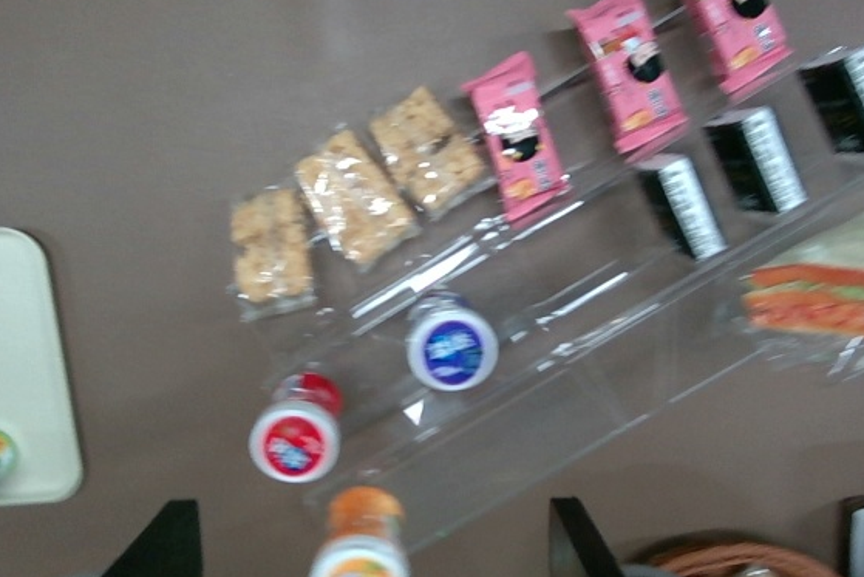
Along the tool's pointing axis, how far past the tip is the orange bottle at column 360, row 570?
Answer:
185 mm
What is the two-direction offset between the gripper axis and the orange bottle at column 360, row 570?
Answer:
left by 26 mm, down by 134 mm
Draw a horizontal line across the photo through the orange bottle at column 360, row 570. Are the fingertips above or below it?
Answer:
above
